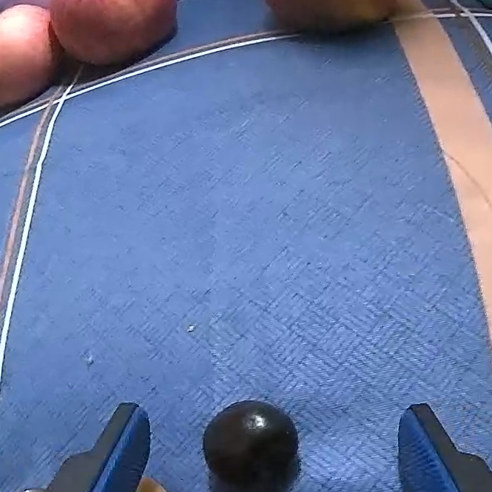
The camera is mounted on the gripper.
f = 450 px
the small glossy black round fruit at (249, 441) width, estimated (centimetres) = 2.6
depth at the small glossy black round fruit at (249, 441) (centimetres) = 11.7
